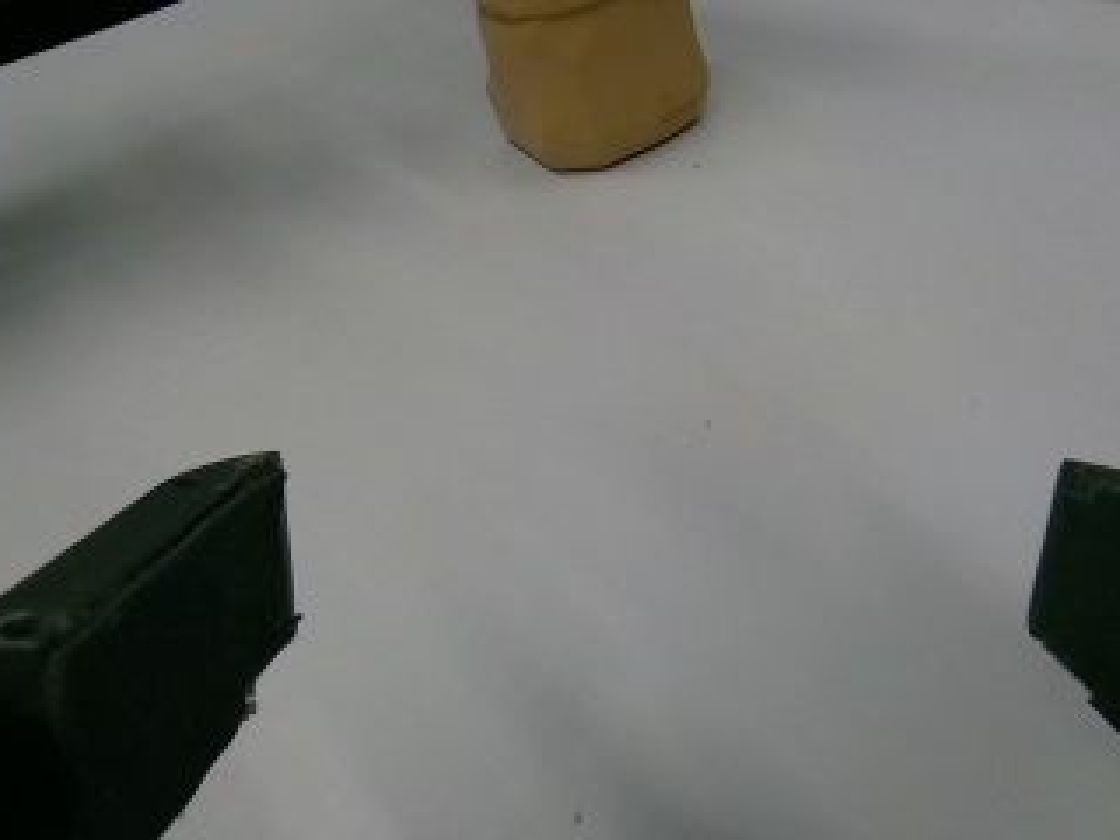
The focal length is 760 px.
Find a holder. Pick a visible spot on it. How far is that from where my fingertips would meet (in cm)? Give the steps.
Where the fingertips would meet: at (643, 464), depth ≈ 11.2 cm
Holder: at (593, 82), depth ≈ 26.4 cm
Ahead = object depth - fingertip depth = 26.4 - 11.2 = 15.2 cm
Right of the fingertips ≈ -0.5 cm
Down from the fingertips ≈ -12.4 cm
Total distance = √(ahead² + right² + down²) = √(15.2² + (-0.5)² + (-12.4)²) = 19.6 cm
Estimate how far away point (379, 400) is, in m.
0.223
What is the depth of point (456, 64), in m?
0.380
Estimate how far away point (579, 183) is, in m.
0.285
